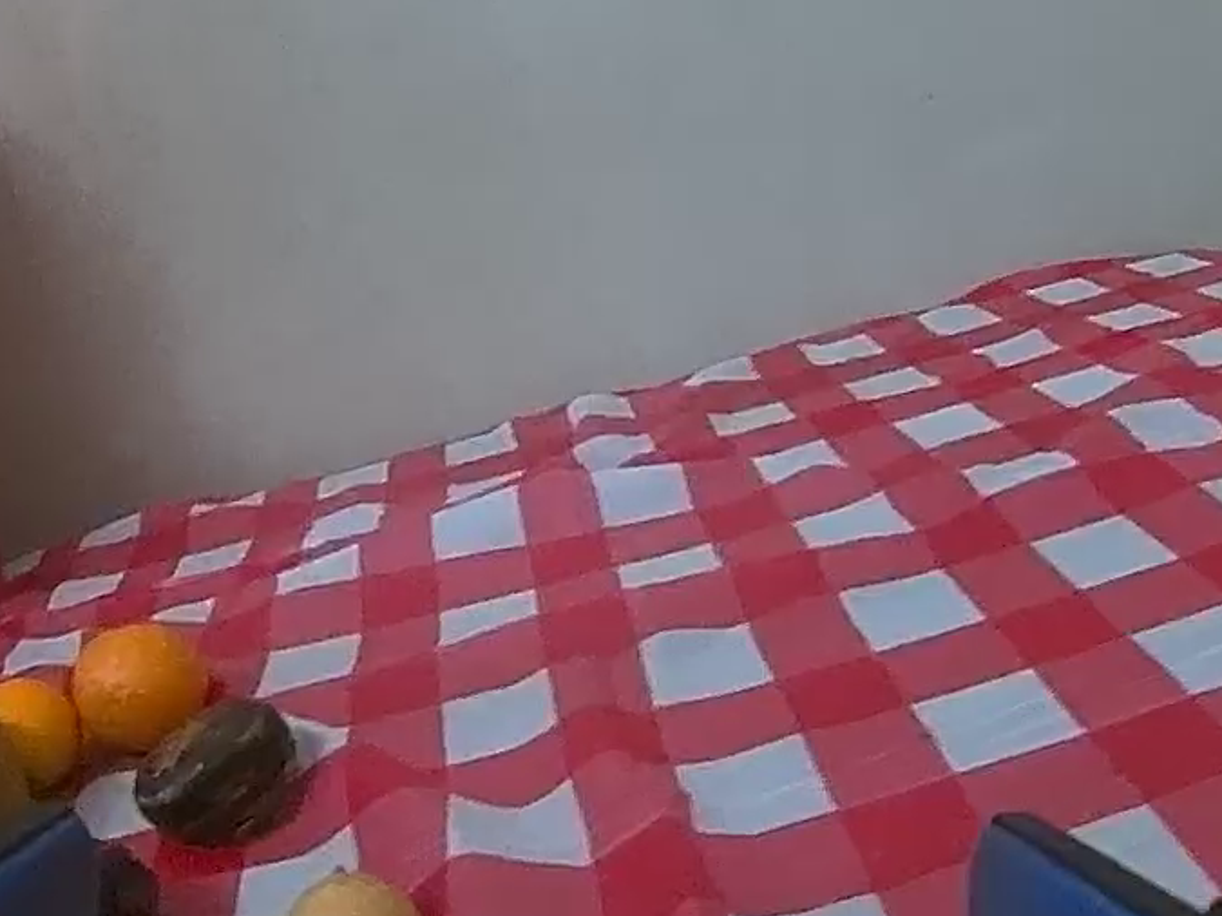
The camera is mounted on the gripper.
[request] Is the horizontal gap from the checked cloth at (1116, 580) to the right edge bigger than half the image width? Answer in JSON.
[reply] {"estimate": "no"}
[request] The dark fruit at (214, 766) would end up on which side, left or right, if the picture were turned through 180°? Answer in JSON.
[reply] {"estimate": "right"}
